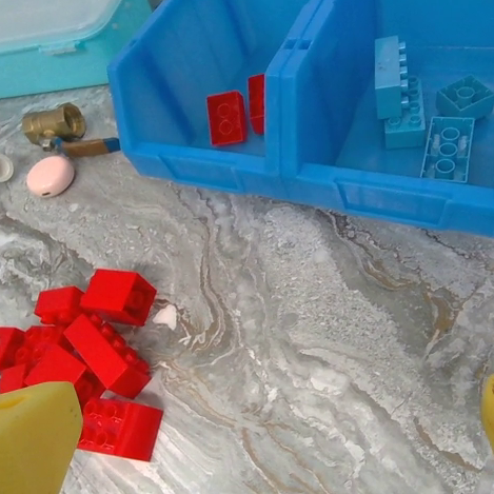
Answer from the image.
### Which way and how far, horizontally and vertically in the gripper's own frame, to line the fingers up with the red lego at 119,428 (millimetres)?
It's 98 mm left and 141 mm down.

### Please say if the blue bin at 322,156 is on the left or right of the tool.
Hmm, right.

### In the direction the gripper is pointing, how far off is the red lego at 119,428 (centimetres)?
11.1 cm in the pointing direction.

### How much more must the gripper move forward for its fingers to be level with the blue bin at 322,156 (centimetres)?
Around 24.9 cm forward.

